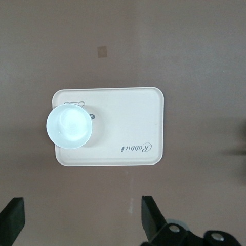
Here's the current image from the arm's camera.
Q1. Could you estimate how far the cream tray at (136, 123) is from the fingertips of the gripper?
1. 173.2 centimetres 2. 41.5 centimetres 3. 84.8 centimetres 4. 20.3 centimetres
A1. 2. 41.5 centimetres

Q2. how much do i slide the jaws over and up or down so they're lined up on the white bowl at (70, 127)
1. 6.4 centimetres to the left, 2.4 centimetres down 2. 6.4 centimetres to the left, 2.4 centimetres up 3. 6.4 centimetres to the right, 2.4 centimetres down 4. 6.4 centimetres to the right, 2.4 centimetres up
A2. 2. 6.4 centimetres to the left, 2.4 centimetres up

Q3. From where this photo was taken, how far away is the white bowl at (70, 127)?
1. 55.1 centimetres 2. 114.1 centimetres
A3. 1. 55.1 centimetres

